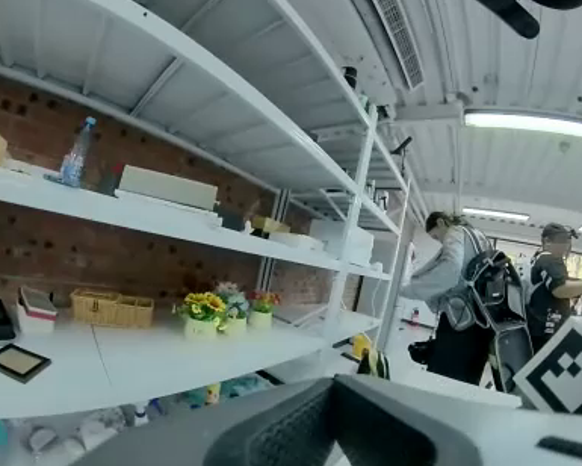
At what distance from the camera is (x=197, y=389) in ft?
3.074

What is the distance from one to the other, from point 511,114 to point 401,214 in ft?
4.301

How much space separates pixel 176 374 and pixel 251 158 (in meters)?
0.967

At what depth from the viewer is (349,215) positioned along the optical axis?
1.191 meters

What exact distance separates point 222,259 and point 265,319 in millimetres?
485

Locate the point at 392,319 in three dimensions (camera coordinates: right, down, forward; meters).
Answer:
(1.252, 1.085, 2.522)

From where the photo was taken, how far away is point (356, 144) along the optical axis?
1.533m

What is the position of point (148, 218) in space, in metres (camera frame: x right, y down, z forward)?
(-0.323, -0.038, 0.499)

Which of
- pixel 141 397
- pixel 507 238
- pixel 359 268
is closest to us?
pixel 141 397

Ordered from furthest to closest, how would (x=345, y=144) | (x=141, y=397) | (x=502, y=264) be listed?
(x=345, y=144), (x=502, y=264), (x=141, y=397)

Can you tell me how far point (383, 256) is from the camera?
2789 mm

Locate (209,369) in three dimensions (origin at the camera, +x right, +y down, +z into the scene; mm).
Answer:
(-263, 404, 616)

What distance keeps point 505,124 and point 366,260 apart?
1712mm

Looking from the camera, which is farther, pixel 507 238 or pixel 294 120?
pixel 507 238

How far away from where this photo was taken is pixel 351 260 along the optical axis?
1.434m

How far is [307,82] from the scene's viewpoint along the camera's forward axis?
42.45 inches

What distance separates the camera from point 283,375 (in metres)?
1.394

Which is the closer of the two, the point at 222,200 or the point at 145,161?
the point at 145,161

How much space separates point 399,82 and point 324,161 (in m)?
1.448

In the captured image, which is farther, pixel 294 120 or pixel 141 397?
pixel 294 120

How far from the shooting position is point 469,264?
0.918 metres

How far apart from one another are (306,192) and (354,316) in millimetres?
1065

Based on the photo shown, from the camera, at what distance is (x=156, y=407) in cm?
59.1
